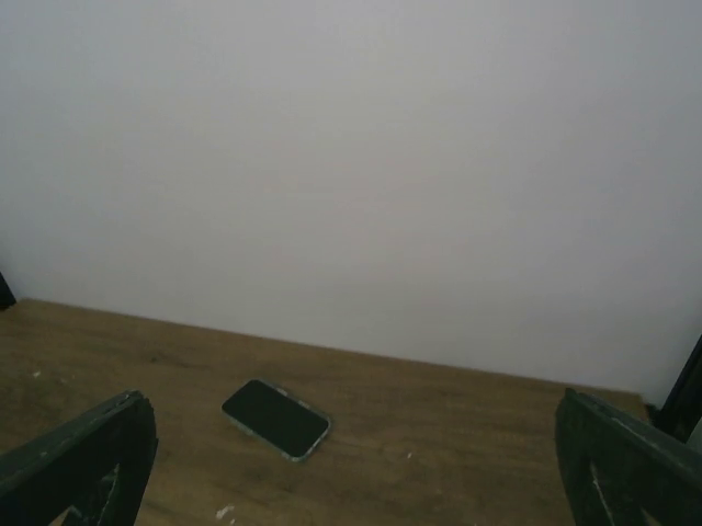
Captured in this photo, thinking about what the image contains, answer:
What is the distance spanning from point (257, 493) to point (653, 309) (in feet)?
1.749

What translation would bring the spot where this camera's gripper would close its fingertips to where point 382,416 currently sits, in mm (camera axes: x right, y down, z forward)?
(44, 175, 485)

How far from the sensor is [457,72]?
448 mm

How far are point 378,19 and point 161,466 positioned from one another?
0.578 m

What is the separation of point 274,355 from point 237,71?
42.2cm

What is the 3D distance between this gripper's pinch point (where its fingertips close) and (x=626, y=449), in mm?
51

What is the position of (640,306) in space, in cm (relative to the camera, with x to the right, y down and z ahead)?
(36.6, 5.5, 53.3)

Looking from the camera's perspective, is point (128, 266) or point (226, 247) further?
point (128, 266)

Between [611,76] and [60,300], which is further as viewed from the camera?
[60,300]

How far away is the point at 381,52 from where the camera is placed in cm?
45.7

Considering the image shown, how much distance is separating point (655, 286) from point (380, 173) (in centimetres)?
36.2

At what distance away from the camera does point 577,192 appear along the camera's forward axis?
1.580 ft

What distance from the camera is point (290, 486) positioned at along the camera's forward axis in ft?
1.642

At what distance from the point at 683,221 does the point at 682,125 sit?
11.0 centimetres

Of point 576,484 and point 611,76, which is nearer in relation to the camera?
point 576,484

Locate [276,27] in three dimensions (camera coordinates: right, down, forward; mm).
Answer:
(-80, -260, 470)

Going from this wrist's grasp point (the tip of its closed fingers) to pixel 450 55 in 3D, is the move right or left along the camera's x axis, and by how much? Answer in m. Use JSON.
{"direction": "right", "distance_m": 0.104}

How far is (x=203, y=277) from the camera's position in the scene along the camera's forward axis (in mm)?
700

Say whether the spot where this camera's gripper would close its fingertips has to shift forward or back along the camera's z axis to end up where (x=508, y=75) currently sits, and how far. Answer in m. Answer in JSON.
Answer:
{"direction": "forward", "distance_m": 0.343}

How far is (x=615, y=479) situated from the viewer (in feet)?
0.245

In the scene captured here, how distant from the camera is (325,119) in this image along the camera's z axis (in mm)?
511

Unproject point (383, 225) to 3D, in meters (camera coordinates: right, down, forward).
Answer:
(0.045, -0.050, 0.565)

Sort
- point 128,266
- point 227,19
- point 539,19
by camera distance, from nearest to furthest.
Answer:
point 539,19, point 227,19, point 128,266

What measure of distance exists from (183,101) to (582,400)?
22.73 inches

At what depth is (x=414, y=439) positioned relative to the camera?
54.8 cm

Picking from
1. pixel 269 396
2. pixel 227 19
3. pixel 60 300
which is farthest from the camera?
pixel 60 300

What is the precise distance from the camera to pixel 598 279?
0.529 metres
